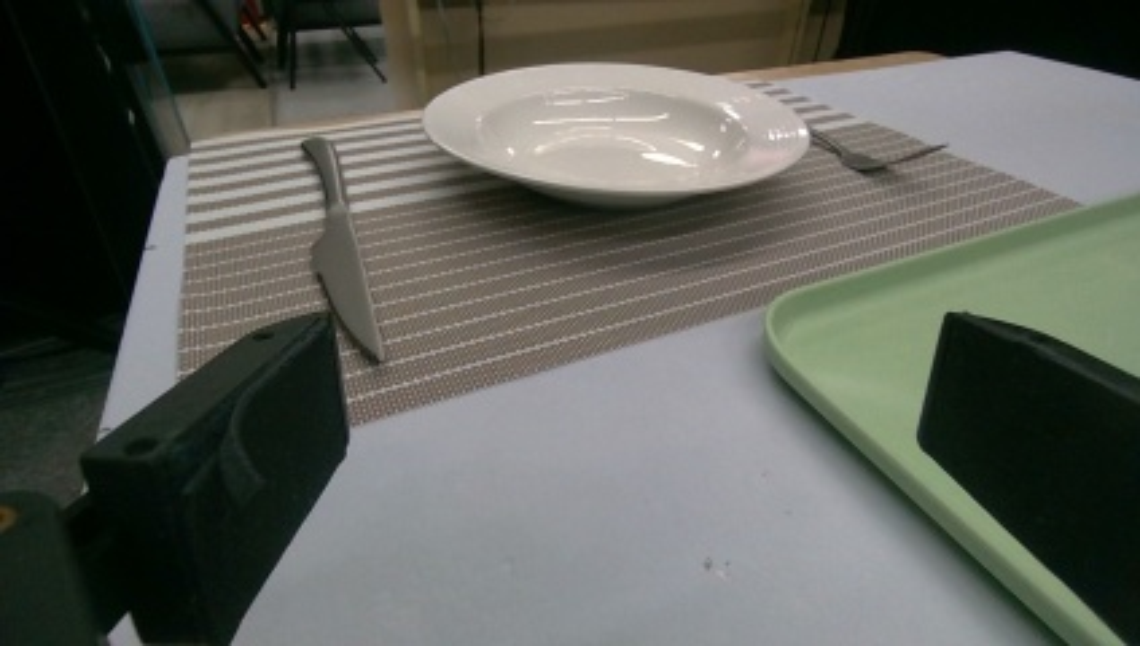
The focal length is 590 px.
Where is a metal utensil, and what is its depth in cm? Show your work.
Pixel: (337, 265)
Edge pixels: (313, 257), (355, 246)
Apparent size = √((355 − 313)² + (257 − 246)²) = 43 px
Actual size ≈ 1.9 cm
Depth = focal length × actual size ÷ apparent size = 590 × 1.9 ÷ 43 = 26.1 cm
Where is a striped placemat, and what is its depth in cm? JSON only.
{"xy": [525, 281], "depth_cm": 25.4}
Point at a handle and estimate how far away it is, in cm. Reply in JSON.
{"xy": [318, 146], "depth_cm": 35.4}
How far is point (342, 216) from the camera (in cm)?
29.2
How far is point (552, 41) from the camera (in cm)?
154.0
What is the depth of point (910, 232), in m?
0.30
